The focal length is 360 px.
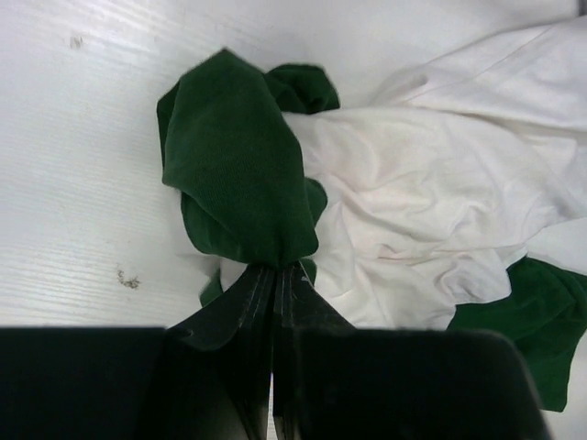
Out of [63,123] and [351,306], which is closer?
[63,123]

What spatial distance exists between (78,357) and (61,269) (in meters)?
0.25

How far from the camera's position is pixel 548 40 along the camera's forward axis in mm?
312

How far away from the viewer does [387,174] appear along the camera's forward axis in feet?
0.90

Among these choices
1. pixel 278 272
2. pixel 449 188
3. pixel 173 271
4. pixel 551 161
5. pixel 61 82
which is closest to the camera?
pixel 278 272

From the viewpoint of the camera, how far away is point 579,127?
30.4 centimetres

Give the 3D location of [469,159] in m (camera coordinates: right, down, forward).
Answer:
(0.145, -0.053, 0.288)

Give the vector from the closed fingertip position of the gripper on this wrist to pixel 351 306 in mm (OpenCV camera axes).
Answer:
(57, 50, 146)

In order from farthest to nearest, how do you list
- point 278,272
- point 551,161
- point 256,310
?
point 551,161, point 278,272, point 256,310

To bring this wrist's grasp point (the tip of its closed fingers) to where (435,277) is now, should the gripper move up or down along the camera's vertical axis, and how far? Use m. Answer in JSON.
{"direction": "down", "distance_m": 0.029}

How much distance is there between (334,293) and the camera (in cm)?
27.9

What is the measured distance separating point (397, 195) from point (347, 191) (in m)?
0.04

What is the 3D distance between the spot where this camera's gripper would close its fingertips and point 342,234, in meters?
0.13

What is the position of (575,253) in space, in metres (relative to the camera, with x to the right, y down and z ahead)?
(0.324, 0.031, 0.401)

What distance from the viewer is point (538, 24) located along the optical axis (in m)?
0.33

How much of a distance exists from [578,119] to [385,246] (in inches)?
7.88

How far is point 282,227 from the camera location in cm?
13.5

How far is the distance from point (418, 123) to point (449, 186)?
59mm

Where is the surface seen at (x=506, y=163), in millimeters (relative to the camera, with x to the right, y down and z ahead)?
(196, -56, 321)

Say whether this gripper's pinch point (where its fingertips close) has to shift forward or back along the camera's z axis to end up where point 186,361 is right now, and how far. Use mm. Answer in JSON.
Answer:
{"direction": "back", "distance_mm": 105}

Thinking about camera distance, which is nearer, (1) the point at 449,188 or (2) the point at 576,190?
(1) the point at 449,188

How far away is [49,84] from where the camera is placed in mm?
224

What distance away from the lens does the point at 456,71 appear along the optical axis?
0.984 feet

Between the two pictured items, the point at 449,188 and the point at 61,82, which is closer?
the point at 61,82

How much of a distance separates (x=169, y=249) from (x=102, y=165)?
74 millimetres

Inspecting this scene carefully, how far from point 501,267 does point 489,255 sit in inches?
0.88

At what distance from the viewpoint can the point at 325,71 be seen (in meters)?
0.28
